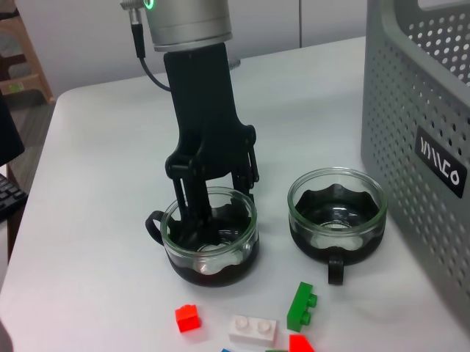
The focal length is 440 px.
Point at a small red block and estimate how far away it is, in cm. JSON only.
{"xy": [188, 320], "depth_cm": 31.6}
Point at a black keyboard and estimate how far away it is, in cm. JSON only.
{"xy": [13, 198], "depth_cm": 76.2}
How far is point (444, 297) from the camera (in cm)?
31.1
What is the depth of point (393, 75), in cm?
31.8
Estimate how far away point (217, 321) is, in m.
0.324
